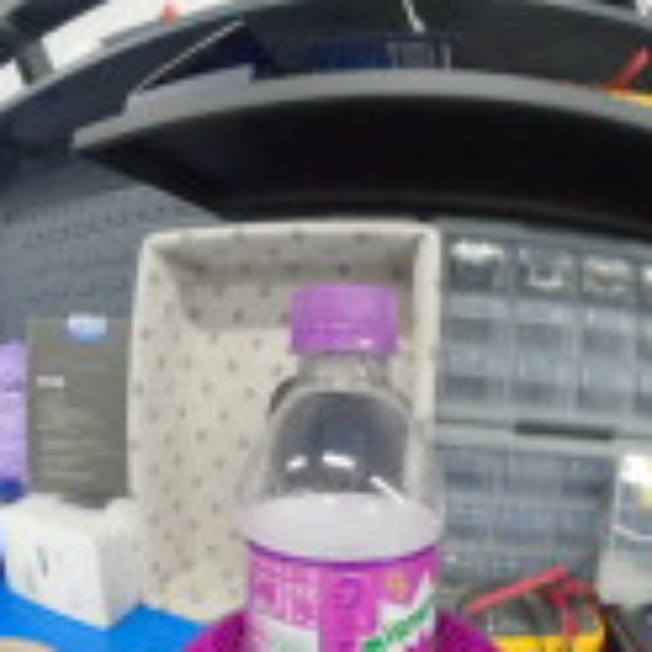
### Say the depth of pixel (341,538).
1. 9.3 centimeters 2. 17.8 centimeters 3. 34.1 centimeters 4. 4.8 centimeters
1

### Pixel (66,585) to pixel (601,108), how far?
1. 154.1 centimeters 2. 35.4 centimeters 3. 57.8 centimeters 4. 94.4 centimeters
3

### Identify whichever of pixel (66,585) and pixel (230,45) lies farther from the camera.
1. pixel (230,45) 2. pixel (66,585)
1

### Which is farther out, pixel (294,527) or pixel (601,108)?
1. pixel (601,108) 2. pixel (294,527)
1

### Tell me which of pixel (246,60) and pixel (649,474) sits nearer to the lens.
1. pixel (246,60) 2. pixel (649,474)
2

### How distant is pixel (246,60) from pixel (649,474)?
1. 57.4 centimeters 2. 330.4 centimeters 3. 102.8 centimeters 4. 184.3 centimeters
1

